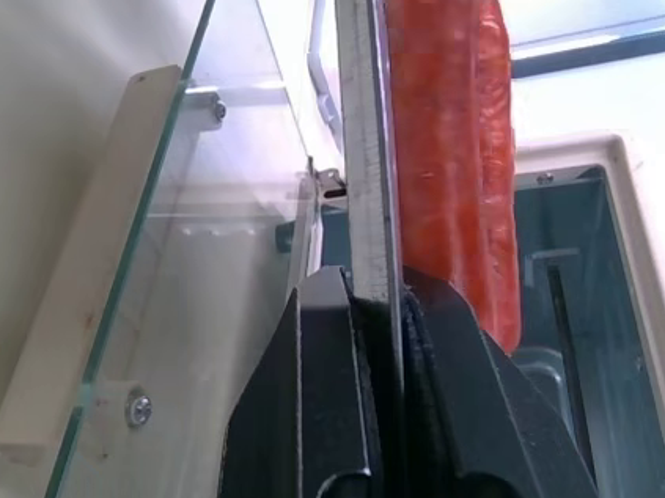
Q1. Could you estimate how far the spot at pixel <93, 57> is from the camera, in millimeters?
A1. 222mm, roughly.

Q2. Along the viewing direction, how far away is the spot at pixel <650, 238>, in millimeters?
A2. It's roughly 246mm from the lens.

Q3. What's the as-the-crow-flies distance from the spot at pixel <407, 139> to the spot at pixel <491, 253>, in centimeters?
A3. Straight line: 2.5cm.

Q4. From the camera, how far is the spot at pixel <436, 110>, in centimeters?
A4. I'd estimate 11.2cm.

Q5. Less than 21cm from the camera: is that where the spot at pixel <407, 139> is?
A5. Yes.

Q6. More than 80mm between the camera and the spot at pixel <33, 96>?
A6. Yes.

